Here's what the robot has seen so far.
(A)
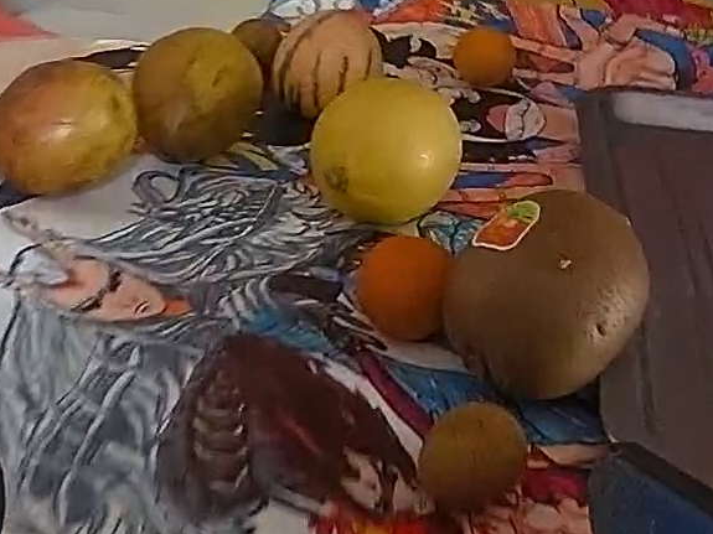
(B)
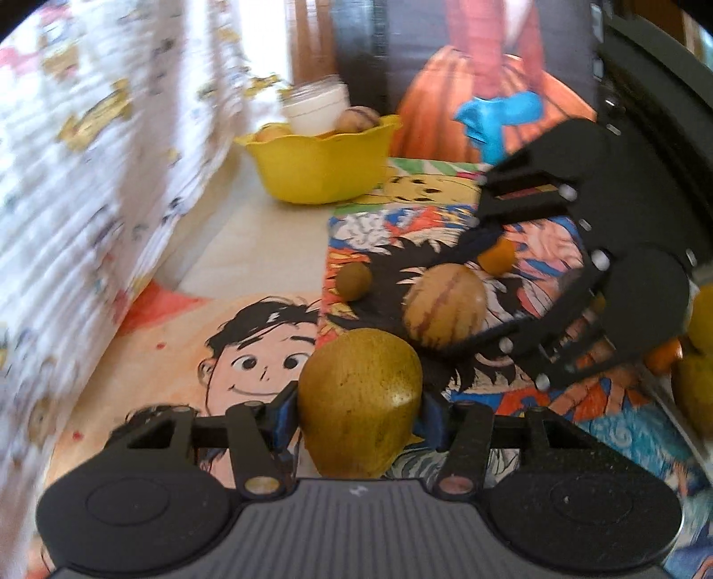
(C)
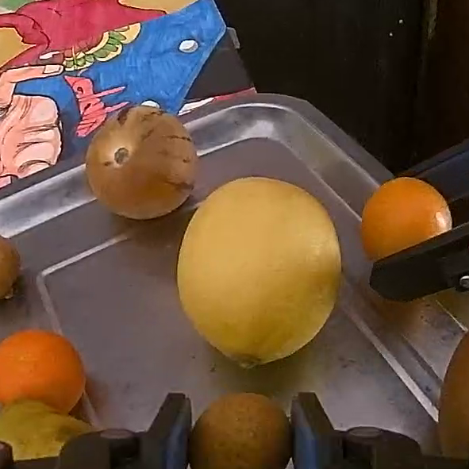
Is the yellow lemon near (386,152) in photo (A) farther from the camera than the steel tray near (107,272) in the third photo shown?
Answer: yes
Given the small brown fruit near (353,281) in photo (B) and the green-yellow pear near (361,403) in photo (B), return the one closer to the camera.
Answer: green-yellow pear
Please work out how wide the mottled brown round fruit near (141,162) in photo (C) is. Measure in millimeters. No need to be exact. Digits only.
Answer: 48
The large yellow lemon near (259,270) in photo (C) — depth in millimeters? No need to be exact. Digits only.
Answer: 175
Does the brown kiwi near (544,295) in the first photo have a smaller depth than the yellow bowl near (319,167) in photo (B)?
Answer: yes
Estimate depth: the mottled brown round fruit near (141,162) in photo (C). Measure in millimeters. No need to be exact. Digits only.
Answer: 234
